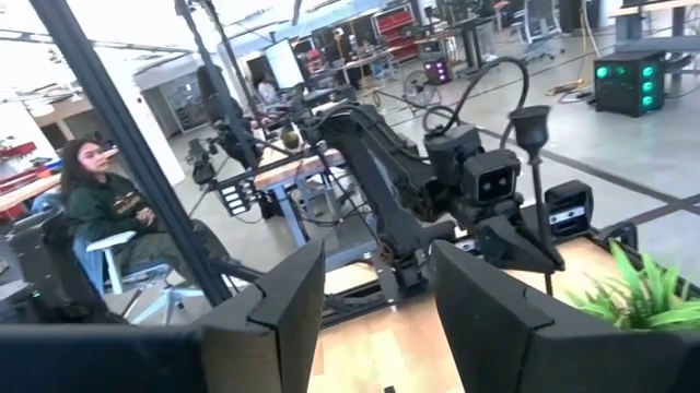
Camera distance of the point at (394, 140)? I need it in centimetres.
about 57.7 centimetres
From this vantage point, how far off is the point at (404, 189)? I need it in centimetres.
about 55.5 centimetres
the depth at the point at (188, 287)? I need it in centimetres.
about 232.1 centimetres
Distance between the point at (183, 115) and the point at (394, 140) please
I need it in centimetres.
about 463.1 centimetres
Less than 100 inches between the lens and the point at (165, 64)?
nope
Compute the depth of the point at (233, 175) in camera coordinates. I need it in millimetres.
about 2085 millimetres
